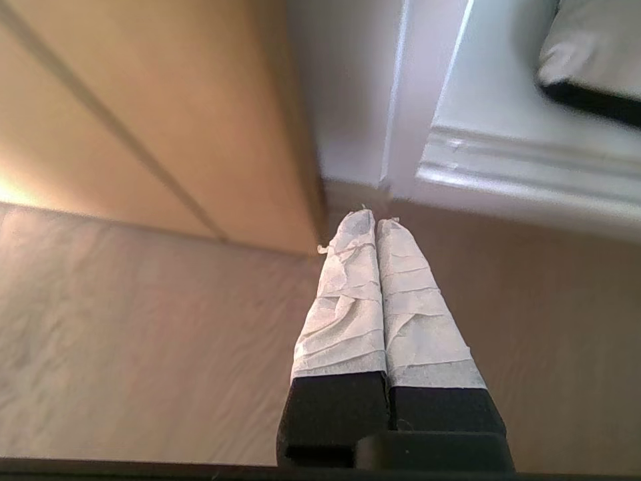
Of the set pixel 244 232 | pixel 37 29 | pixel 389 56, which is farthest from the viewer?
pixel 244 232

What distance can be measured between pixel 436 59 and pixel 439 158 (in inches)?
10.86

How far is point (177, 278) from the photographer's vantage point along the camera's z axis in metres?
0.71

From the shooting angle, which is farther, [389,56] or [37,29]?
[389,56]

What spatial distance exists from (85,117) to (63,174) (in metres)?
0.20

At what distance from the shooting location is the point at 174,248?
728 millimetres

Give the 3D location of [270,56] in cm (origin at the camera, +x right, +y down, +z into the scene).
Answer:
(-3.3, -12.2, 29.2)

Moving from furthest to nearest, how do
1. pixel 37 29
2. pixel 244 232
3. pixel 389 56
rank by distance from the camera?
pixel 244 232, pixel 389 56, pixel 37 29

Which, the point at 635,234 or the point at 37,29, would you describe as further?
the point at 635,234

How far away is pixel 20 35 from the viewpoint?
11.92 inches

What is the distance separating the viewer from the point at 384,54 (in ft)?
1.32

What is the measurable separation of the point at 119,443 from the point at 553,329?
2.197 ft

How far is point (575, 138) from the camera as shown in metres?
0.66

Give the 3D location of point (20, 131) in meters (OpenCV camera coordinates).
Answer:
(-0.310, -0.112, 0.458)

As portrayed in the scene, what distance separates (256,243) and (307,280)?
100 mm

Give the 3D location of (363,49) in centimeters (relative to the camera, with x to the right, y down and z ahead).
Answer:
(3.9, -17.4, 40.0)

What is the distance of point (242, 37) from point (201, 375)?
1.761ft

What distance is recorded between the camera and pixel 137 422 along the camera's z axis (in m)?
0.65

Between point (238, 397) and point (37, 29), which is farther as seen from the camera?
point (238, 397)

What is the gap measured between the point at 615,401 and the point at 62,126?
0.78 metres

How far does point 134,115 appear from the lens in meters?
0.38

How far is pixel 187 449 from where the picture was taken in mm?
634

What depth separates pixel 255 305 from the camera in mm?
691
